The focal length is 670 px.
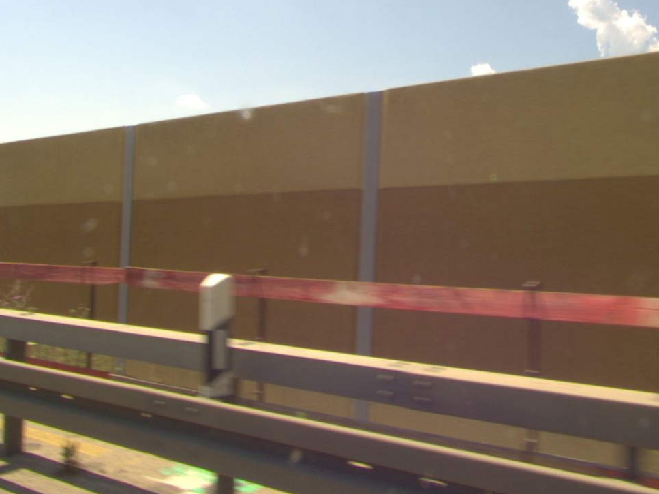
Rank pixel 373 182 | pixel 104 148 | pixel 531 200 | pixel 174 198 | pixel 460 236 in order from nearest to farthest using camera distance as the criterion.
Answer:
1. pixel 531 200
2. pixel 460 236
3. pixel 373 182
4. pixel 174 198
5. pixel 104 148

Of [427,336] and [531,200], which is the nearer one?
[531,200]

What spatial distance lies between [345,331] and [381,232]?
1394mm

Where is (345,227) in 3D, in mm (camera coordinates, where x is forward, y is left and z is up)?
(9007, -215, 249)

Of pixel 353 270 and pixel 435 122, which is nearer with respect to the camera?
pixel 435 122

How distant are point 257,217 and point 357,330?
2.32 metres

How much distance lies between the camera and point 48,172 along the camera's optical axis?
13220mm

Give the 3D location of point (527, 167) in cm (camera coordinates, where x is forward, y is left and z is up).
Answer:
(744, -226, 86)

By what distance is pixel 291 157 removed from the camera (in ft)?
31.4

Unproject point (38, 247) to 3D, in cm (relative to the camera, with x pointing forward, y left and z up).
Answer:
(1346, 554, 2)

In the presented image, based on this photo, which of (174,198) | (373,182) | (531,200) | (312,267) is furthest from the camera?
(174,198)

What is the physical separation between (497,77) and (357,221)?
2.57m

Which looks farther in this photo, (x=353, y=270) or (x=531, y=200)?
(x=353, y=270)

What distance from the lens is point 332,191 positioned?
9109mm

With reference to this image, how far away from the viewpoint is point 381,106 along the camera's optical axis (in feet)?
28.5

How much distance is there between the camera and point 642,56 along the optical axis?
6.64 metres

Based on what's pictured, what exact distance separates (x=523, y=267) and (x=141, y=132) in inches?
278

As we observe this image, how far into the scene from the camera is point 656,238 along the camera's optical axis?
6593 millimetres

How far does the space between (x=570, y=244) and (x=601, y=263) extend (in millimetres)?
387

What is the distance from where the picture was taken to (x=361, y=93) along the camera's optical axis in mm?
8828

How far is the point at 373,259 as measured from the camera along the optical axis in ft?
28.8

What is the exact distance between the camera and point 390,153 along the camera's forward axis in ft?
28.1

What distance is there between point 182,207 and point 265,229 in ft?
5.96
